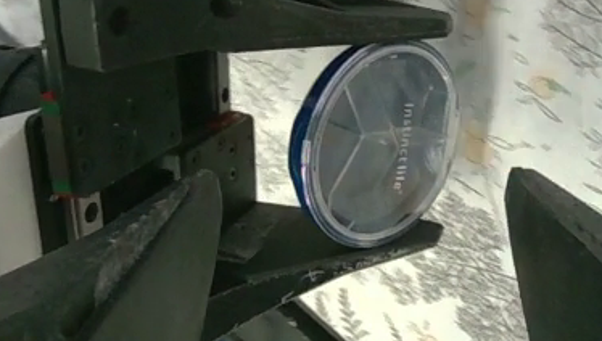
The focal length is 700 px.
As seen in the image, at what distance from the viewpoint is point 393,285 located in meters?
0.343

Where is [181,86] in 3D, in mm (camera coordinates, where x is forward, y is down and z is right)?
(252, -31, -42)

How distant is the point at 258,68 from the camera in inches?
14.74

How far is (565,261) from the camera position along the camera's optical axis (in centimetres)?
10.4

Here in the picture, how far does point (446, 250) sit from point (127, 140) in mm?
160

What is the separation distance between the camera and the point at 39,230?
8.02 inches

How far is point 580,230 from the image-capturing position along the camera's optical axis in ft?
0.340

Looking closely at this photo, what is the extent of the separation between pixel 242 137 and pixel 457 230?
0.104 m

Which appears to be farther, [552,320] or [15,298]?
[552,320]

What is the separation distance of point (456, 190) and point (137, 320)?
0.717 feet

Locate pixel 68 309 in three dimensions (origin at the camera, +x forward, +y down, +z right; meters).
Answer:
(0.082, 0.015, -0.026)

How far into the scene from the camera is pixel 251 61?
14.81 inches

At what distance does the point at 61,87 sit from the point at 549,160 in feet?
0.581

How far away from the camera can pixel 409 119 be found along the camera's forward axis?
0.245 meters

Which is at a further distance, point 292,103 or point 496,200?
point 292,103

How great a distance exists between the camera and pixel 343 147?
22.8 centimetres

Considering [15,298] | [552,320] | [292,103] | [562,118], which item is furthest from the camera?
[292,103]

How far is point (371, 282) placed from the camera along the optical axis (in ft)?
1.160

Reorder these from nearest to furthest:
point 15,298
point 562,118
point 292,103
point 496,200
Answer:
point 15,298, point 562,118, point 496,200, point 292,103

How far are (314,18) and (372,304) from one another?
0.617 feet

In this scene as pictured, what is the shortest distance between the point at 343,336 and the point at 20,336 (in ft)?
1.052

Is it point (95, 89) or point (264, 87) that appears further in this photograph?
point (264, 87)

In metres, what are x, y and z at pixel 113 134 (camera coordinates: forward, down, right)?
(0.207, -0.011, -0.054)
